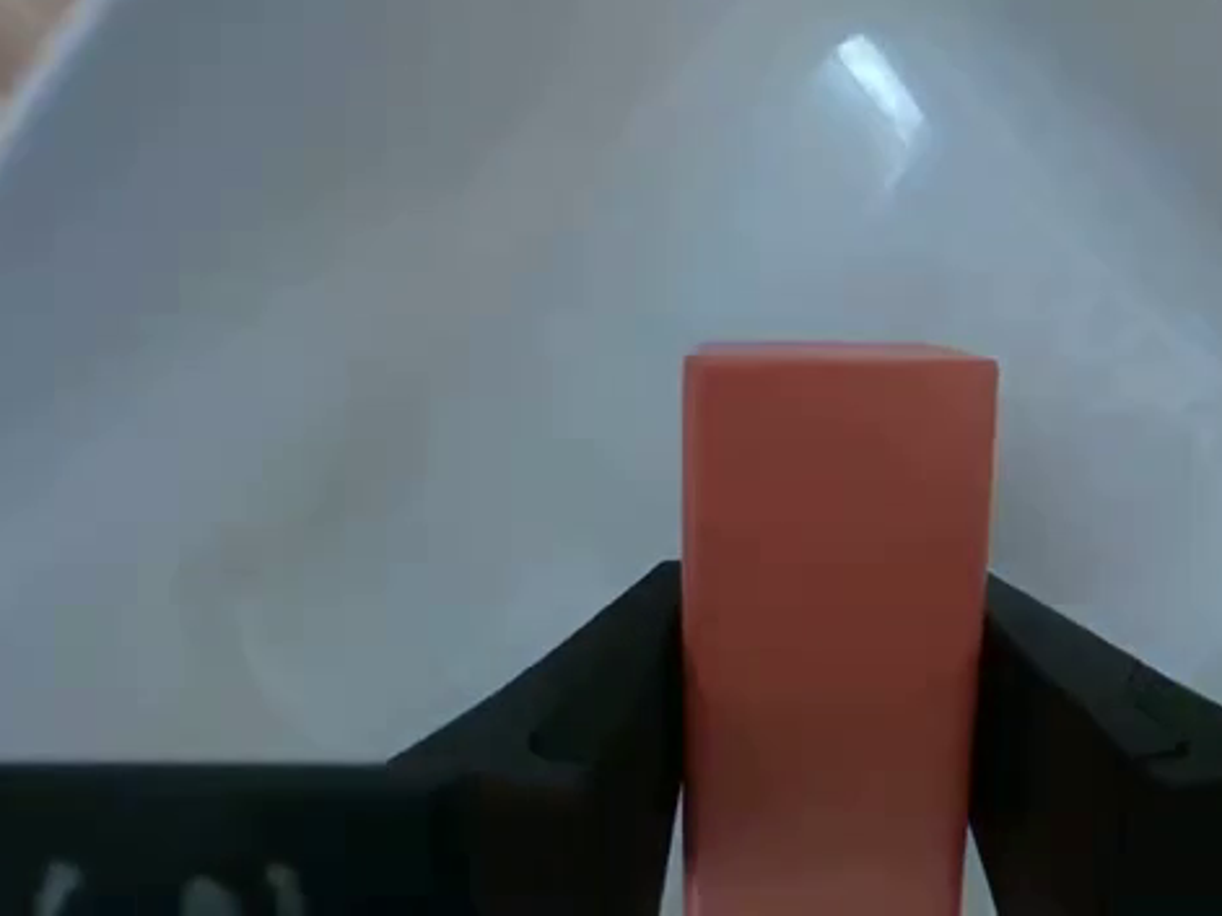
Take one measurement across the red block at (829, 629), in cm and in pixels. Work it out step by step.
Physical size ≈ 2.9 cm
Edge pixels: (683, 628), (984, 631)
Apparent size = √((984 − 683)² + (631 − 628)²) = 301 px
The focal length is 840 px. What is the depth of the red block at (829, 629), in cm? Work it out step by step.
Depth = focal length × physical size ÷ apparent size = 840 × 2.9 ÷ 301 = 8.1 cm
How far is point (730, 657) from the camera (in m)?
0.081
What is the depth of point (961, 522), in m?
0.080
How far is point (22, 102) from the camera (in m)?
0.148
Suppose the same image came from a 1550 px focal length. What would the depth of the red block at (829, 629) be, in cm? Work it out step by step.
Depth = focal length × physical size ÷ apparent size = 1550 × 2.9 ÷ 301 = 14.9 cm
